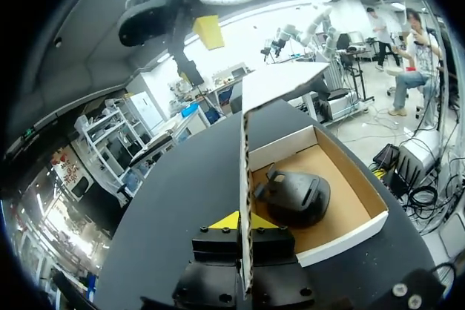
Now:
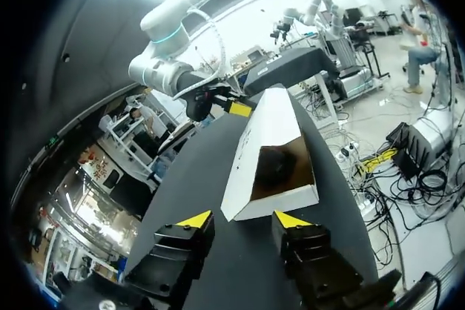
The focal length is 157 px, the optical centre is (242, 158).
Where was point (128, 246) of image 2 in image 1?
[98, 259]
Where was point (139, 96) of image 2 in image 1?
[118, 100]
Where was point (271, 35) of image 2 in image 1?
[262, 51]
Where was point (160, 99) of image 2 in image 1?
[138, 107]
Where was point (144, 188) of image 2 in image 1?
[114, 201]
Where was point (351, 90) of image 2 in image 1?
[337, 112]
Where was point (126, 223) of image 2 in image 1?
[95, 235]
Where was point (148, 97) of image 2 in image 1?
[127, 103]
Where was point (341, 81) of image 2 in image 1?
[328, 102]
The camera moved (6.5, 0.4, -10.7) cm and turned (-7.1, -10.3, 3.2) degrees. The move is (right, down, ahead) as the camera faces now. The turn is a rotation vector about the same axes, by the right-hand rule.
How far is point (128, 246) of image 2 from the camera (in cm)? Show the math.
In image 1: (98, 259)
Lens distortion: too large to triangulate
Depth by eye ≈ 210.9 cm
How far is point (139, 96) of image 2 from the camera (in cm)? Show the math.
In image 1: (118, 100)
Lens distortion: too large to triangulate
Depth by eye ≈ 296.8 cm
